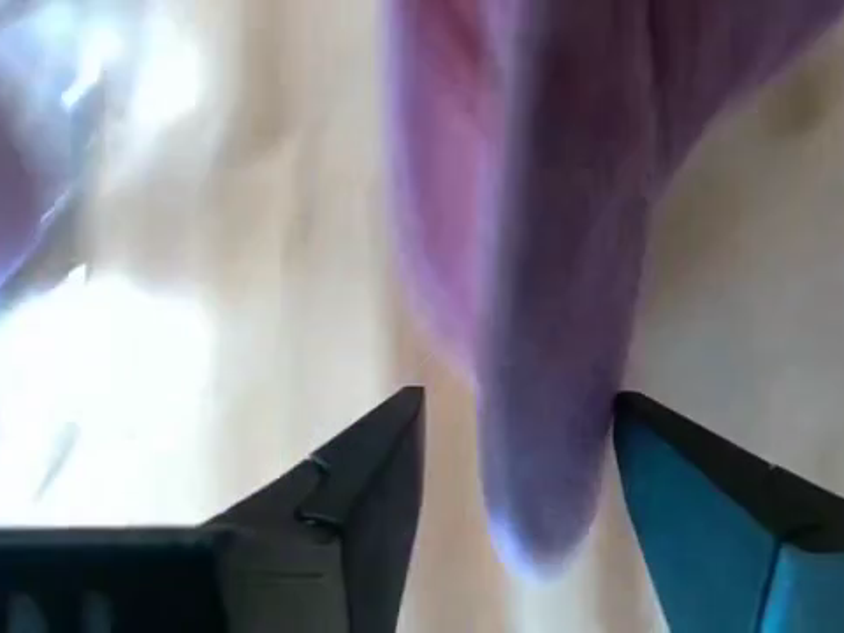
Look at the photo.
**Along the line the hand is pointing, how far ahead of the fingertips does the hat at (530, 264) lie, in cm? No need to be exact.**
2

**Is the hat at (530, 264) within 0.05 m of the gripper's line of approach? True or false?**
True

